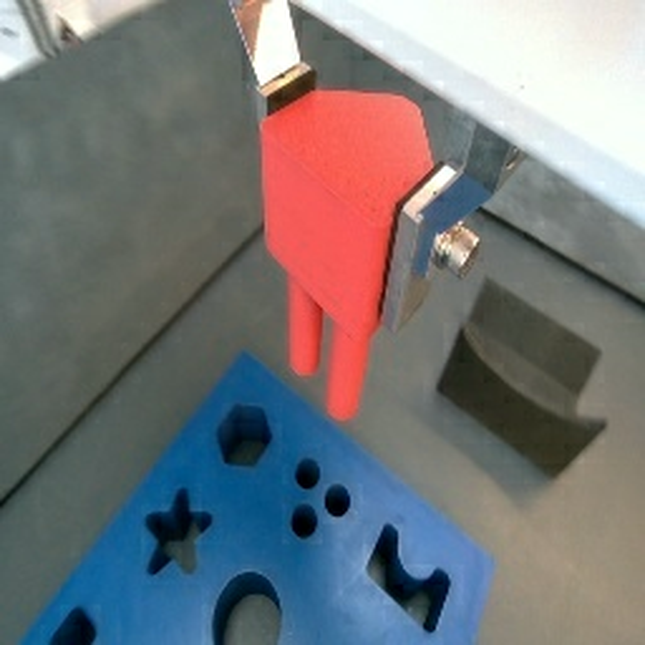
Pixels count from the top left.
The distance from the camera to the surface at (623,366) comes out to 41.5 centimetres.
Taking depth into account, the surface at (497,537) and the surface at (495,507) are 1.9 centimetres apart.
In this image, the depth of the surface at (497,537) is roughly 32.7 centimetres.
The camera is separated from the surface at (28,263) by 33.4 centimetres.
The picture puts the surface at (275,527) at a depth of 27.5 centimetres.
